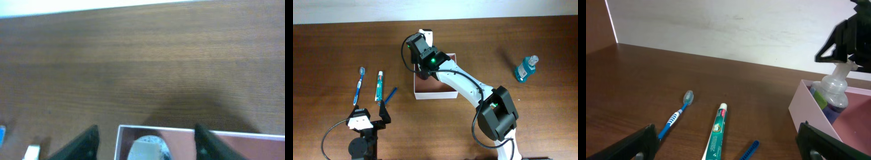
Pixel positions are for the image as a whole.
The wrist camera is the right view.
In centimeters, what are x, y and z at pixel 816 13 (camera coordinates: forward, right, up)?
(50.5, 31.0, 23.6)

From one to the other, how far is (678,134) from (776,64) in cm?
48.4

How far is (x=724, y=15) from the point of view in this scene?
1.770ft

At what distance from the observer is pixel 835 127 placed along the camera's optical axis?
34.5 centimetres

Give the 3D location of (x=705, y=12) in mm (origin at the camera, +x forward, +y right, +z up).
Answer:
(542, -90, 257)

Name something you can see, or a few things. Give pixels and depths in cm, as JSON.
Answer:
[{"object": "toothbrush", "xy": [677, 116], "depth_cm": 30.3}, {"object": "table", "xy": [639, 76], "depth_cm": 43.7}, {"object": "toothpaste tube", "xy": [715, 132], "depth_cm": 27.3}, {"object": "small blue stick", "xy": [750, 149], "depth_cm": 26.3}]

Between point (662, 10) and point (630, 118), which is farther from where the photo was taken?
point (662, 10)

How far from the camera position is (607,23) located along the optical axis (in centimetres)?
58.1

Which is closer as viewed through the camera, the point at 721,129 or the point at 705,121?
the point at 721,129

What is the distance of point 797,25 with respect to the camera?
53.0cm

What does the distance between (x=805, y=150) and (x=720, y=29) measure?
54.6cm

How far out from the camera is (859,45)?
0.673 ft

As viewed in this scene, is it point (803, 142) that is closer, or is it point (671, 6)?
point (803, 142)

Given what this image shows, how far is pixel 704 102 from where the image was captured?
14.52 inches

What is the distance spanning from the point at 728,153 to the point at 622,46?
24.92 inches

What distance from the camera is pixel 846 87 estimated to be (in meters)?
0.26

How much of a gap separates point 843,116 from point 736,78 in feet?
1.04

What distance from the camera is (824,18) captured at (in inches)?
20.11
